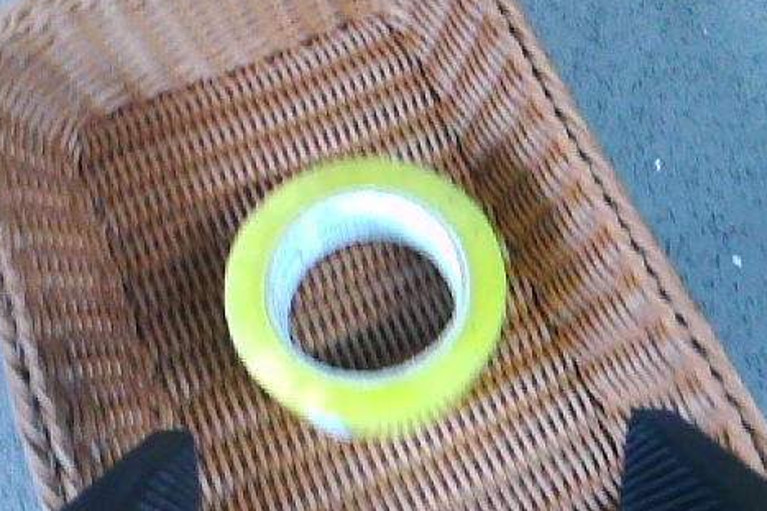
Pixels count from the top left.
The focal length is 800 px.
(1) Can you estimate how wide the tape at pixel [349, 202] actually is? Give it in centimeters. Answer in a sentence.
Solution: The estimated width of the tape at pixel [349, 202] is 11.0 centimeters.
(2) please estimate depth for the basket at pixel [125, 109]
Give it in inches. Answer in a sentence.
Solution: From the lens, the basket at pixel [125, 109] is about 15.4 inches away.
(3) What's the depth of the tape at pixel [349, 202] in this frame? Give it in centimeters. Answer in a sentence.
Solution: From where the picture was taken, the tape at pixel [349, 202] is about 33.2 centimeters away.
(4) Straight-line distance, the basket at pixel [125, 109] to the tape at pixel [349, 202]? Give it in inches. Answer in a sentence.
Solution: The vector from the basket at pixel [125, 109] to the tape at pixel [349, 202] has a length of 5.4 inches.
